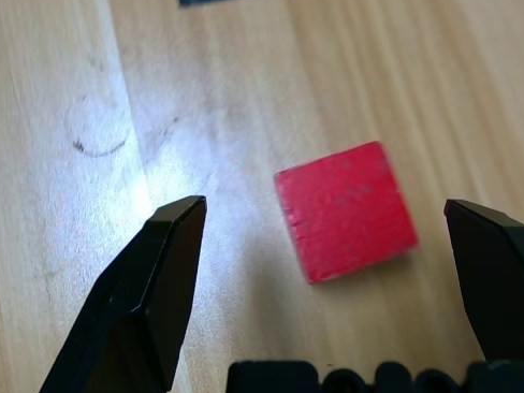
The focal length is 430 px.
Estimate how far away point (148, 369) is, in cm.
8.6
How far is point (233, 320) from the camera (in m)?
0.169
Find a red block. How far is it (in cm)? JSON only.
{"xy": [347, 216], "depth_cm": 14.7}
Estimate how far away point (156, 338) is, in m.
0.084
